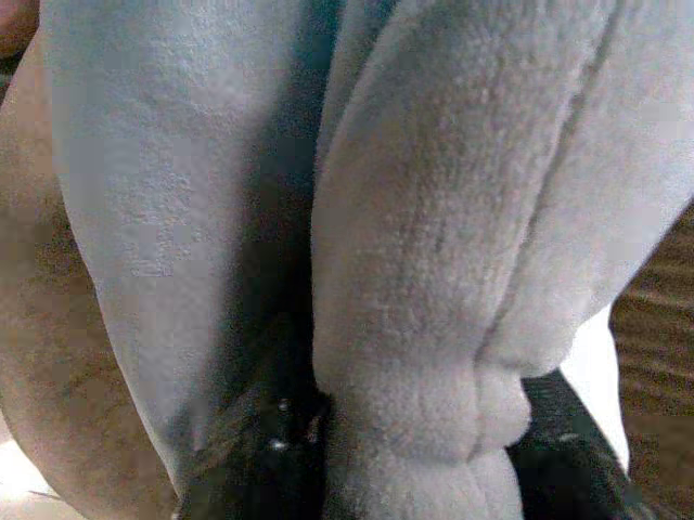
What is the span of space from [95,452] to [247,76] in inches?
13.39

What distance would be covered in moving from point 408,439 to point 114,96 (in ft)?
0.223

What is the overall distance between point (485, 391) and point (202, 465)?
40 mm

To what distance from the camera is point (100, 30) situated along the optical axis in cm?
6.7

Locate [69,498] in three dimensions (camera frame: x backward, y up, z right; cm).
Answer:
(-31.9, -17.8, -20.2)

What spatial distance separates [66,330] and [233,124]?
0.288 metres

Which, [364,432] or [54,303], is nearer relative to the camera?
[364,432]

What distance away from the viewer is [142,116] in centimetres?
7.0

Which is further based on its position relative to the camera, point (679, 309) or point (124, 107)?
point (679, 309)

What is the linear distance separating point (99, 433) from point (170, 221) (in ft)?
1.008

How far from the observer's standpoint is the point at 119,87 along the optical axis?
69 millimetres

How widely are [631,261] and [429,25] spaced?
42 mm

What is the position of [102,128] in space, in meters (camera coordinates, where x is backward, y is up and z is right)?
(-0.072, 0.021, -0.040)

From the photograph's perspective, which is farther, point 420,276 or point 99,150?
point 99,150

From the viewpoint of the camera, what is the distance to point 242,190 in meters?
0.077

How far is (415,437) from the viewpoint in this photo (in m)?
0.055

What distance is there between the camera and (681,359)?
430 mm

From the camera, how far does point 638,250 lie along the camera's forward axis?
0.197ft

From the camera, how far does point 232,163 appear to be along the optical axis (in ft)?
0.244

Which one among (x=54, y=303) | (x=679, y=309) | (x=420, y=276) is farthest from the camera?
(x=679, y=309)

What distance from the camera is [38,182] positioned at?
28.2cm

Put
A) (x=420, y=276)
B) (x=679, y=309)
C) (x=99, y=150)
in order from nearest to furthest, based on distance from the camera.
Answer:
(x=420, y=276)
(x=99, y=150)
(x=679, y=309)

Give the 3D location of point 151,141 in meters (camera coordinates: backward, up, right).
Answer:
(-0.072, 0.019, -0.032)
